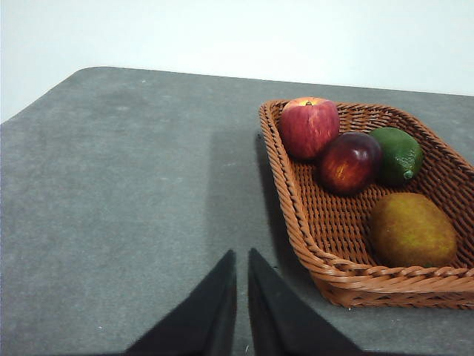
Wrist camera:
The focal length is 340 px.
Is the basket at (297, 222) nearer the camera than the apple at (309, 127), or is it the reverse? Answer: The basket
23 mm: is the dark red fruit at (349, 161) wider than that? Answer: Yes
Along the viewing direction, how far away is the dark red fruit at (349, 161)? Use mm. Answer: About 321 mm
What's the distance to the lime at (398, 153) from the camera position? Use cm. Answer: About 34.3 cm
